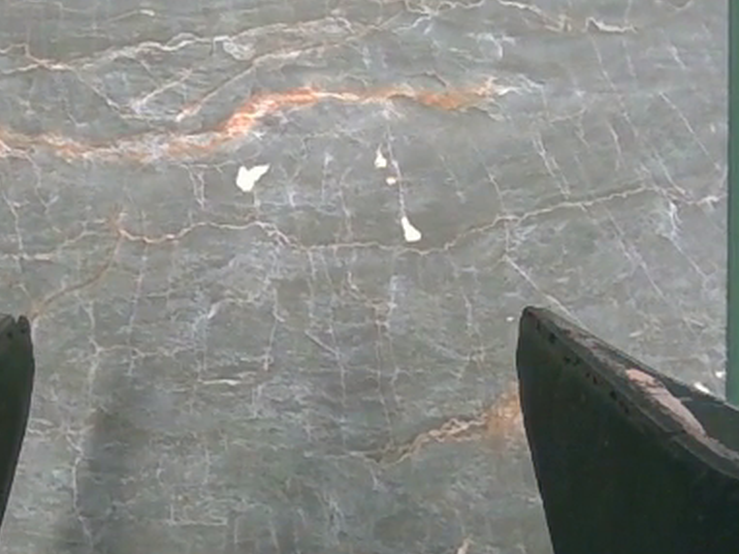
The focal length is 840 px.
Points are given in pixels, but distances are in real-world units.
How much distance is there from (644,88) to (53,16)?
189 mm

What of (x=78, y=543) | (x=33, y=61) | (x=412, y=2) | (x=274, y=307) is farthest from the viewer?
(x=412, y=2)

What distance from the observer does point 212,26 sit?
25.9 centimetres

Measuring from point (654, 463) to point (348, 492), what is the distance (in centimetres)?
11.1

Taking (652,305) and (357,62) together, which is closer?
(652,305)

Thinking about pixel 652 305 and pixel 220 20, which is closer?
pixel 652 305

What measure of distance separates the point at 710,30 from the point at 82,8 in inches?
8.18

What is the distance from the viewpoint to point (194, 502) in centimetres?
19.4

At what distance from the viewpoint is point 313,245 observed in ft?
0.75

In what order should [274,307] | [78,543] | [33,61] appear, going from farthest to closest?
[33,61]
[274,307]
[78,543]

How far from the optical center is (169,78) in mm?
248

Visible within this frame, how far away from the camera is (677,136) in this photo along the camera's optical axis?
26.4cm

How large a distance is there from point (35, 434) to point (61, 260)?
0.154 ft

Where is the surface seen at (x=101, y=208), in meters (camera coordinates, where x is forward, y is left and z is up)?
(0.224, 0.074, 0.019)

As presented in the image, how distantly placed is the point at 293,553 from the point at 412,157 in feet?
0.38

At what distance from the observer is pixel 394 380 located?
21.5cm

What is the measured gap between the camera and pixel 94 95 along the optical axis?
241 mm

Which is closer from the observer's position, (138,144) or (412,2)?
(138,144)

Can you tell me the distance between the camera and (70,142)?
232 millimetres

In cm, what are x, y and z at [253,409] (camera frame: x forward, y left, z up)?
(20.6, 2.9, -3.2)

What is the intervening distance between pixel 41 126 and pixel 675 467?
0.20 meters

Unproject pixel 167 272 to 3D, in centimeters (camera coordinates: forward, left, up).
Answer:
(21.9, 5.4, 0.1)

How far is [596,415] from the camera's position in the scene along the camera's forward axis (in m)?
0.12
